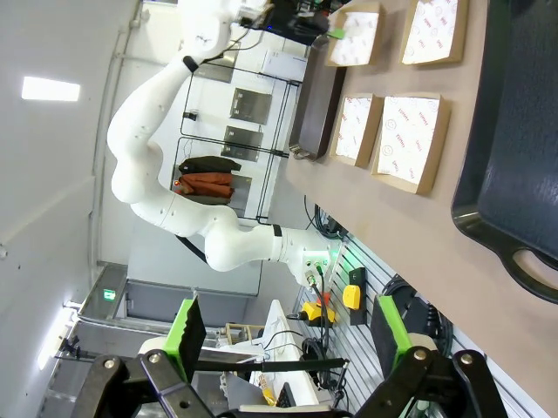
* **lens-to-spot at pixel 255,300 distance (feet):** 15.7
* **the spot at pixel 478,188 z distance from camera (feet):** 1.0
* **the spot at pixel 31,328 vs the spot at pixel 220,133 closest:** spot at pixel 31,328
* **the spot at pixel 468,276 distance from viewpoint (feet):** 1.1
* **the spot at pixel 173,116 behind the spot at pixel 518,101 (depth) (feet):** 12.9
